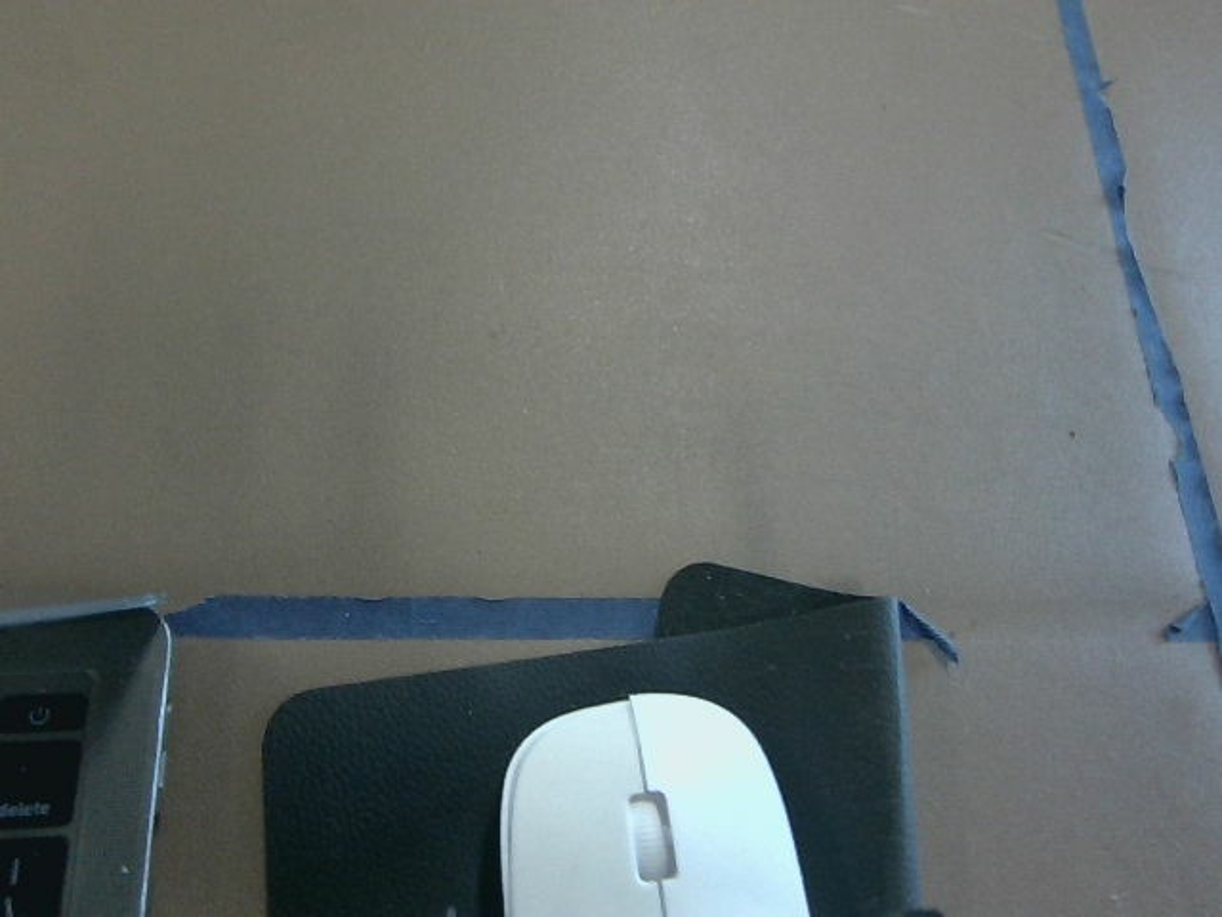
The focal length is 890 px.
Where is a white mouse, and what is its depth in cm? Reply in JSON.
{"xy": [642, 810], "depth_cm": 17.4}
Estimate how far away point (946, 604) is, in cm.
22.6
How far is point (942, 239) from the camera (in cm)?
26.6
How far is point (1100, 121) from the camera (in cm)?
29.2
